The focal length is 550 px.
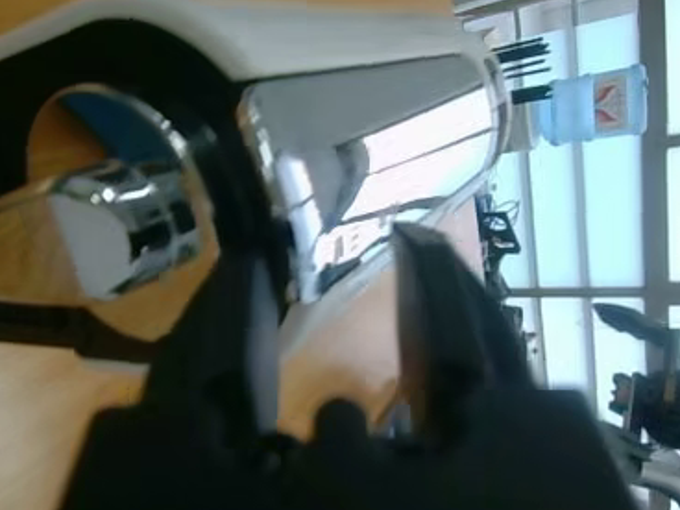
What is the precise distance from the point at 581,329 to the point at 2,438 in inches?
99.76

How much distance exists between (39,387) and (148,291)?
194 mm

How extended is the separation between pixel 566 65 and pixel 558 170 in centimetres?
40.7

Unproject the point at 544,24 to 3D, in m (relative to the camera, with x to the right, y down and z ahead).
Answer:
(0.789, -0.889, 2.194)

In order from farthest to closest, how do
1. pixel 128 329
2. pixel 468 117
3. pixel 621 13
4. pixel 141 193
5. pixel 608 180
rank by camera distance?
pixel 608 180, pixel 621 13, pixel 468 117, pixel 128 329, pixel 141 193

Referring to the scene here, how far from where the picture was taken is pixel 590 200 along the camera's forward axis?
2.294 meters

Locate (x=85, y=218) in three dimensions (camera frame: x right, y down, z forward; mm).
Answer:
(-54, -8, 115)

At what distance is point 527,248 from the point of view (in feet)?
8.034

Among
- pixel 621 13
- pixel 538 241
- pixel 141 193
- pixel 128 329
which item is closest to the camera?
pixel 141 193

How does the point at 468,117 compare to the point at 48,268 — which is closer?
the point at 48,268

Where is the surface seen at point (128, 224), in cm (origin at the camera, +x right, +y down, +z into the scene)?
(-4.5, -0.6, 11.5)

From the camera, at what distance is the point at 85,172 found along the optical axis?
0.390 ft

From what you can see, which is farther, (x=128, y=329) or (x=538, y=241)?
(x=538, y=241)

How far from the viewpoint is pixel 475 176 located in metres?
0.232

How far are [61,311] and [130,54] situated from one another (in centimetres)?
9.0

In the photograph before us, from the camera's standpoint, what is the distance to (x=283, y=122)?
125mm

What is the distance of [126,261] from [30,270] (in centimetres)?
2.5

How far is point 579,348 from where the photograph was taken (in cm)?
249.0

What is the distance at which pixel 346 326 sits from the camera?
0.586 m

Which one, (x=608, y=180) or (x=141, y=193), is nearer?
(x=141, y=193)

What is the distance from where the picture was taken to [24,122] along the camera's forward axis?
0.151m

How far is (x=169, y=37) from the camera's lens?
0.408 feet

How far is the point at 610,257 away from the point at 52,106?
2.493 m
